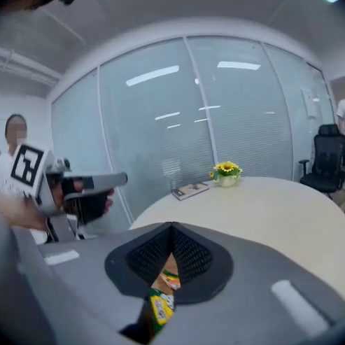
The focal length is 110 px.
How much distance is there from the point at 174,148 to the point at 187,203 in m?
0.572

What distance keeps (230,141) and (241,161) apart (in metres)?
0.244

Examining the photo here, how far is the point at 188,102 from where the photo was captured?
886 mm

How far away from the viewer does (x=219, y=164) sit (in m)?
0.717

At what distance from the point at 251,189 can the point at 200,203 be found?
0.332 metres

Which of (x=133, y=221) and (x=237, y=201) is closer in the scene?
(x=237, y=201)

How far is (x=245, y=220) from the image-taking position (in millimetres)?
346

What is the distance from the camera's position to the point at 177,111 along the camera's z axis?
3.010 feet

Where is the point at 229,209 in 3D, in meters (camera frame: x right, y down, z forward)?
(0.267, 0.176, 0.449)

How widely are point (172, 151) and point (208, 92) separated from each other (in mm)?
687

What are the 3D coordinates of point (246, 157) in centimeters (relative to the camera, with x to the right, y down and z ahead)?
(74.9, -14.7, 93.2)

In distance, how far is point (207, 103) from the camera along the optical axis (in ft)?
2.824

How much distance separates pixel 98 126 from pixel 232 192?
56.14 inches

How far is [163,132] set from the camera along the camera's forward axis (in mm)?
974

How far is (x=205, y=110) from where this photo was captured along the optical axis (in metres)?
0.886

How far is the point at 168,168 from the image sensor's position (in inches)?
41.12

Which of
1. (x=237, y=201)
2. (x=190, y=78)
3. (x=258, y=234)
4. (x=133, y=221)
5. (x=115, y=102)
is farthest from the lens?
(x=133, y=221)

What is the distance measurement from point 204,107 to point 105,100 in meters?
1.081

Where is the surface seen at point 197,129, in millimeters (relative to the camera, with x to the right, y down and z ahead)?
(236, -402, 937)

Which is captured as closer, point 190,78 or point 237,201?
point 237,201

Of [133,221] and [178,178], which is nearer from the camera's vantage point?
[178,178]

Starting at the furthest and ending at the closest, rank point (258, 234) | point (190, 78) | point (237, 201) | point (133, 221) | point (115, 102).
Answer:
point (133, 221) > point (115, 102) > point (190, 78) > point (237, 201) > point (258, 234)

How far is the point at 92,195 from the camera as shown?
0.554ft
